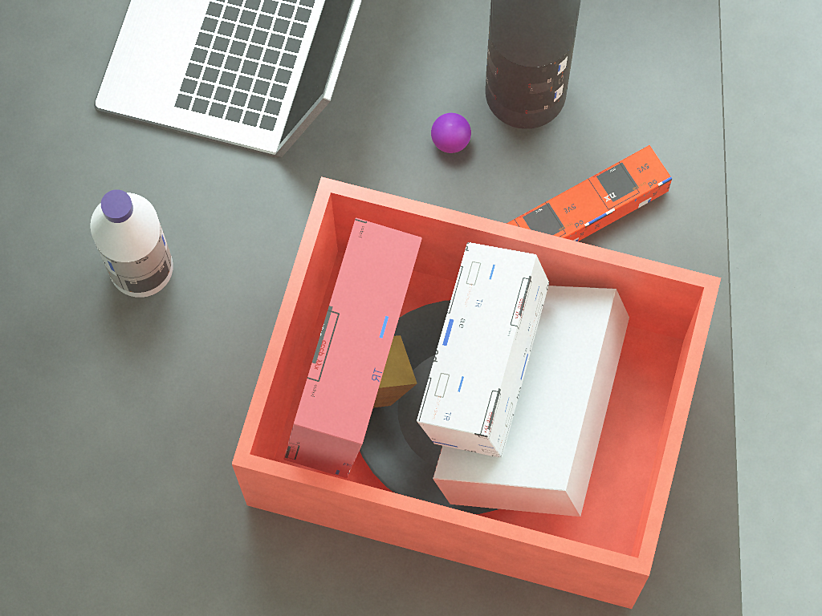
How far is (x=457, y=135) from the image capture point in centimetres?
216.2

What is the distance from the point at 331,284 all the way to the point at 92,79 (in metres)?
0.35

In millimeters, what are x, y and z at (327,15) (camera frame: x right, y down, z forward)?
(-88, -310, 2174)

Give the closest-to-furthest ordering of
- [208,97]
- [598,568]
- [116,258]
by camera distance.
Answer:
1. [598,568]
2. [116,258]
3. [208,97]

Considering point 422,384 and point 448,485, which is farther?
point 422,384

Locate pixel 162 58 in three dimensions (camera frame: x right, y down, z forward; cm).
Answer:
(-26.9, -27.1, 222.3)

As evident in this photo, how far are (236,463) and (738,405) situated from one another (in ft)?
4.13

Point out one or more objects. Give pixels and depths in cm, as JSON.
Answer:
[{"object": "ball", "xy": [450, 132], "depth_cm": 216.1}]

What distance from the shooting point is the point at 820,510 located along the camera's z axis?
2947 millimetres

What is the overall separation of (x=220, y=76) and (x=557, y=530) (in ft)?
2.00

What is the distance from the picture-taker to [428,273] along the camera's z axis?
214.7 centimetres

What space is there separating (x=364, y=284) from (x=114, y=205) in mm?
278

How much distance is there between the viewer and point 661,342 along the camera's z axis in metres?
2.12

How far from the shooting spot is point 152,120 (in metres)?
2.20

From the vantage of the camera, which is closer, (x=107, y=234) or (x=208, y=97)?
(x=107, y=234)

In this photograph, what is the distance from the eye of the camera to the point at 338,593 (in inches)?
80.61

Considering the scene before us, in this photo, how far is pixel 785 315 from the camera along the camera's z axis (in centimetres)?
304.1

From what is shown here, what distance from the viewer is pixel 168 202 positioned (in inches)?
85.93
